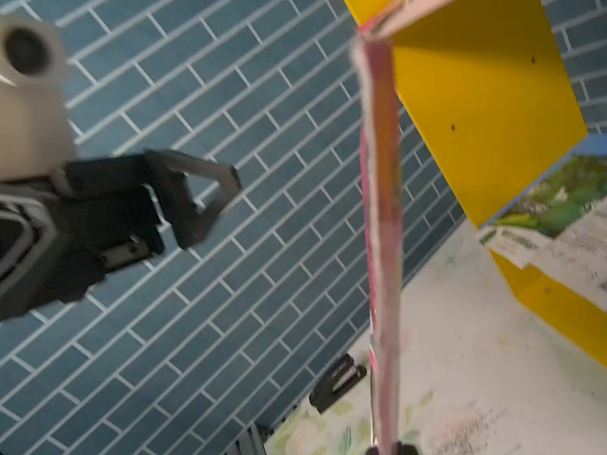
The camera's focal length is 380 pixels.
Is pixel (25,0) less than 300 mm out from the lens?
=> no
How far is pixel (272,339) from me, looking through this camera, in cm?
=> about 78.5 cm
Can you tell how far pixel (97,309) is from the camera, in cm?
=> about 69.7 cm
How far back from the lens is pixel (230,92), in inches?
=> about 28.1 in
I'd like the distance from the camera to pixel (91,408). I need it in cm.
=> about 71.0 cm
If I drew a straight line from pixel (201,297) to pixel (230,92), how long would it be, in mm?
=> about 343 mm
